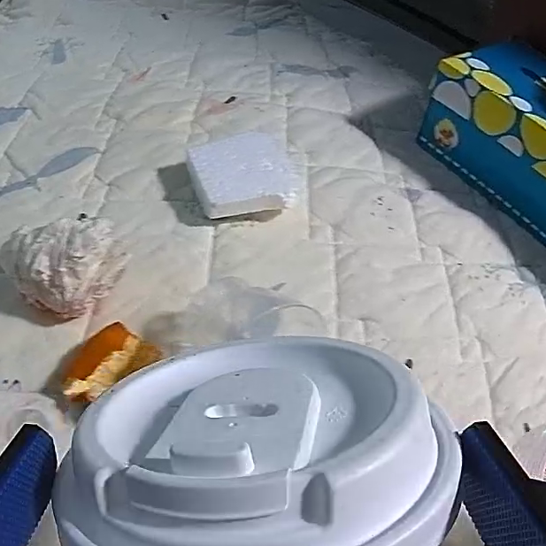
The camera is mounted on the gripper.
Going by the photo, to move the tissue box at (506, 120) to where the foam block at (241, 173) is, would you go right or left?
Left
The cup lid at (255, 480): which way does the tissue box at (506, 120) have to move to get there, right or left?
Left
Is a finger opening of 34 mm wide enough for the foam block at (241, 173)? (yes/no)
No
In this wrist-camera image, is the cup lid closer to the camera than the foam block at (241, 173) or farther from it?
Closer
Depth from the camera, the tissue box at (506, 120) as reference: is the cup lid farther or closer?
Closer
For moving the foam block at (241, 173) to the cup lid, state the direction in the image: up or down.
Down
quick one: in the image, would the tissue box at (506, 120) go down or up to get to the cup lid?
Down
